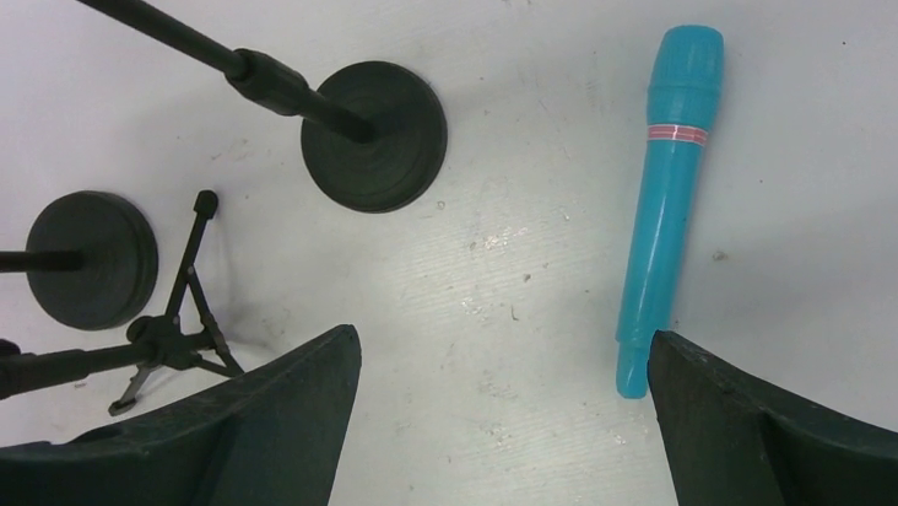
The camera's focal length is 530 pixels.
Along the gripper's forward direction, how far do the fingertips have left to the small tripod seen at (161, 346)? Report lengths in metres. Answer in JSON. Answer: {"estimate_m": 0.107}
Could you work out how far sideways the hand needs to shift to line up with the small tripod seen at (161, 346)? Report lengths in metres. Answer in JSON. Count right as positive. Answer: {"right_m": -0.233}
